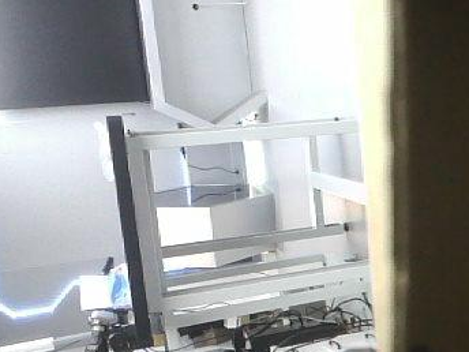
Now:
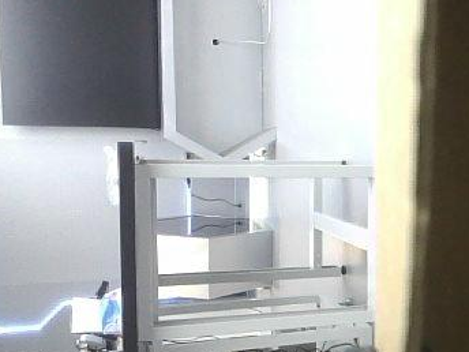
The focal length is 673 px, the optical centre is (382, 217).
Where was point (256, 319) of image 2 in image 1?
[265, 282]
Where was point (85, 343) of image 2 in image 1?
[97, 319]
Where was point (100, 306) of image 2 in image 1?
[108, 282]
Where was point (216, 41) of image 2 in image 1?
[195, 6]
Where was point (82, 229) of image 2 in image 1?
[82, 209]
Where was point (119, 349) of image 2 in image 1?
[131, 323]
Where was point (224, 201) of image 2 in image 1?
[221, 169]
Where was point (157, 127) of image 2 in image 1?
[145, 99]
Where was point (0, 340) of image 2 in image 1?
[13, 324]
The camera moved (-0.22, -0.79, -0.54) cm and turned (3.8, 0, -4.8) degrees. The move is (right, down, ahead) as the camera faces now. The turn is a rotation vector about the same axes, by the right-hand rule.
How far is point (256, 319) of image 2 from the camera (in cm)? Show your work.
In image 1: (265, 282)
Lens distortion: small
Without the rotation = (265, 282) rotated by (-3.8, 0, 4.8) degrees = (257, 317)
Parallax in y = 317 − 319 = -2 px, too small to triangulate
Depth by eye ≈ 252.3 cm
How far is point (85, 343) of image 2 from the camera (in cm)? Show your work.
In image 1: (97, 319)
Lens distortion: small
Without the rotation = (97, 319) rotated by (-3.8, 0, 4.8) degrees = (84, 341)
Parallax in y = 341 − 343 = -2 px, too small to triangulate
Depth by eye ≈ 224.8 cm
